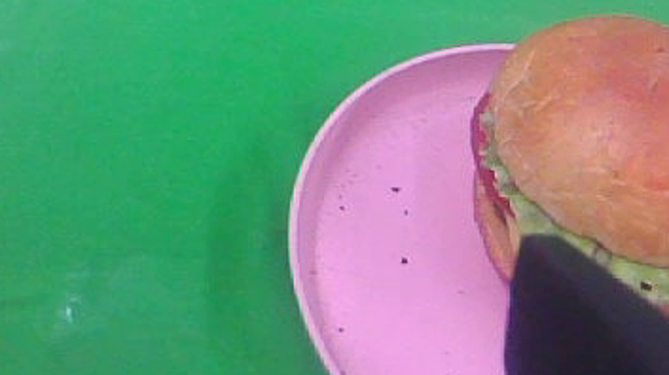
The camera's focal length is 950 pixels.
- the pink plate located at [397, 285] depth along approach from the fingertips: 23.7cm
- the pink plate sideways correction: Right 6.8cm
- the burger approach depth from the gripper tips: 20.5cm
